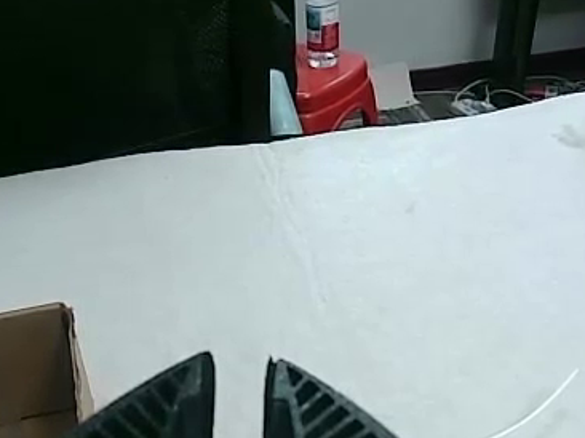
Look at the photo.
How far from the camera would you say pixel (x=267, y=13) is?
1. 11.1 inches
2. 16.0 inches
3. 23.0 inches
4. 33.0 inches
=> 3.
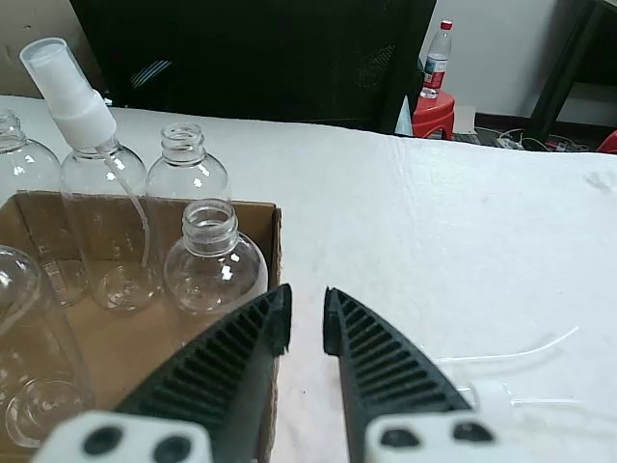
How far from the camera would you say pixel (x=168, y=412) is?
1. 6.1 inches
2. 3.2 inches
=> 2.
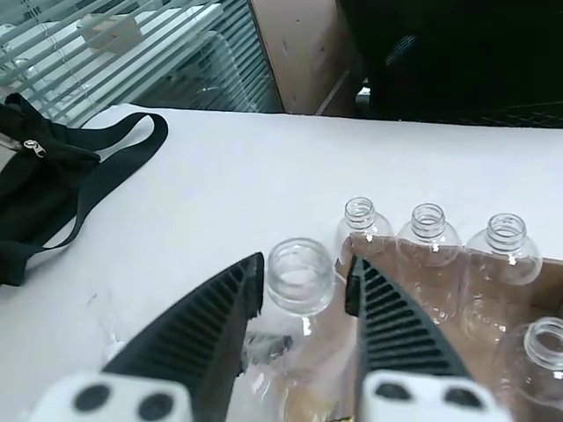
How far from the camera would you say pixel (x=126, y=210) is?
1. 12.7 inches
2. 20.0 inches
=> 2.
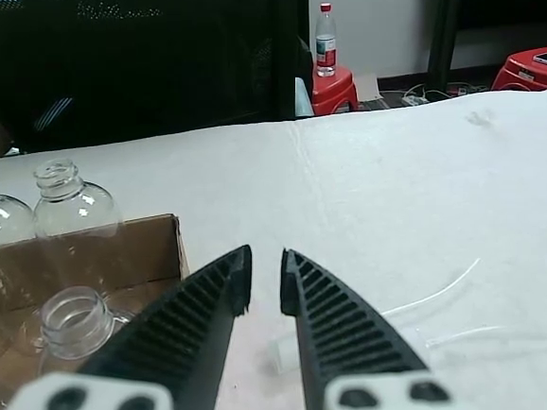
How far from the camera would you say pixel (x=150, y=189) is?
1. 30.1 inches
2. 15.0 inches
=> 2.
